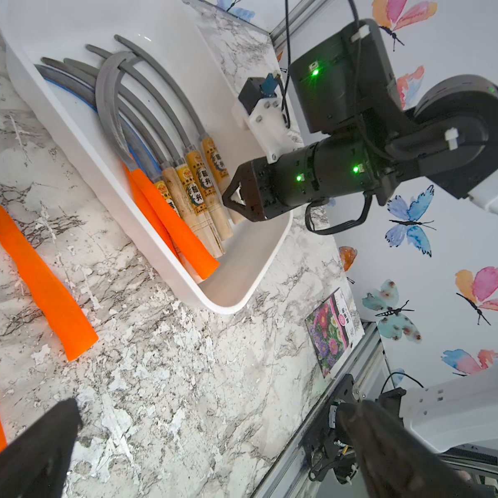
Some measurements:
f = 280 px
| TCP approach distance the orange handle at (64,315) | 14.1 cm |
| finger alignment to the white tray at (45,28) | Left by 17.4 cm and up by 15.4 cm |
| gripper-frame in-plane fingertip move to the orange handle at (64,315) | Left by 13.3 cm and down by 7.4 cm |
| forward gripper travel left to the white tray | 30.0 cm |
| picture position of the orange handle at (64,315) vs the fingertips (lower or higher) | Higher |
